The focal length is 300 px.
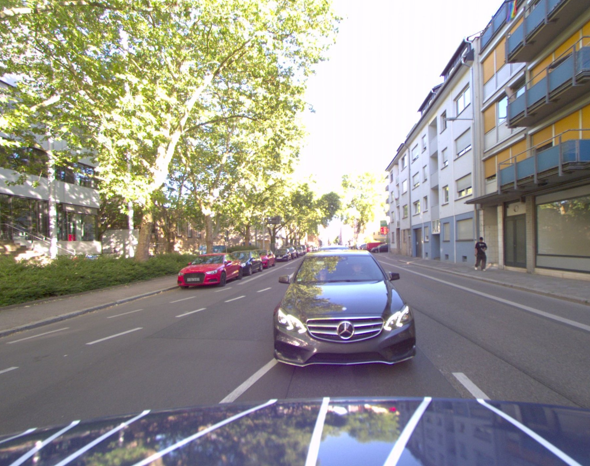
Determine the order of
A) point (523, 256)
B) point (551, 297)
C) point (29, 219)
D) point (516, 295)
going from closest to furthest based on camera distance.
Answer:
point (551, 297) → point (516, 295) → point (523, 256) → point (29, 219)

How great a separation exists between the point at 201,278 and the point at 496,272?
13.8 meters

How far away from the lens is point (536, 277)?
37.9 feet

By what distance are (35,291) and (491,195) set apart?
58.5ft

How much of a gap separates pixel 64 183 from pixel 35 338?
2442cm

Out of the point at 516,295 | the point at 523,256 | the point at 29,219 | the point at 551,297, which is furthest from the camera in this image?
the point at 29,219

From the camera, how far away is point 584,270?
9.26 m

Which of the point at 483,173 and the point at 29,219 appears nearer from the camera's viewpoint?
the point at 483,173

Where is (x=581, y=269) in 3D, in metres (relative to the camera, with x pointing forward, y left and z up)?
(9.38, -10.07, -1.26)

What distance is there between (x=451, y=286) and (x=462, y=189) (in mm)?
10632

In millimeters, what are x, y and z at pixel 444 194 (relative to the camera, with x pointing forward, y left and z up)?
(22065, -11619, 2987)

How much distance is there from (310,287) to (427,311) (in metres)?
3.37

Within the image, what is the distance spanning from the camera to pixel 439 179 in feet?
75.0

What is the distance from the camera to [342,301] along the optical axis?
13.3 feet

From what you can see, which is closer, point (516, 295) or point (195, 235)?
point (516, 295)

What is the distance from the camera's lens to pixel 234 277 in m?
14.5

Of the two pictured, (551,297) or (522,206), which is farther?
(522,206)

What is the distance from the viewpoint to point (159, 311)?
8.99m

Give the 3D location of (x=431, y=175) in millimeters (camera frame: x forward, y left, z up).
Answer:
(25091, -11983, 4935)

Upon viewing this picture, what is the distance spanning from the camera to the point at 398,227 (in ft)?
126

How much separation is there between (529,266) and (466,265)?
628cm

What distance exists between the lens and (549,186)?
10259 mm

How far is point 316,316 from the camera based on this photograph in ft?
11.6
